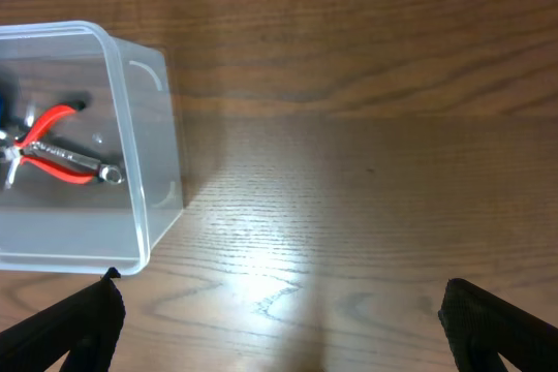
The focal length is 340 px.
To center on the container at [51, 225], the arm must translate left.
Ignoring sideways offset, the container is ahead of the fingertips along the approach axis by 233 mm.
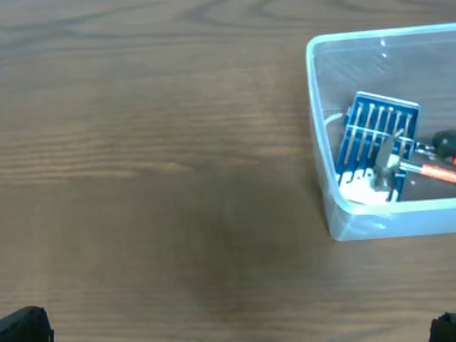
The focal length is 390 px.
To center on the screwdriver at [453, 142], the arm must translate right.
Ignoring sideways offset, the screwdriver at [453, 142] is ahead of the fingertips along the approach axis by 286 mm.
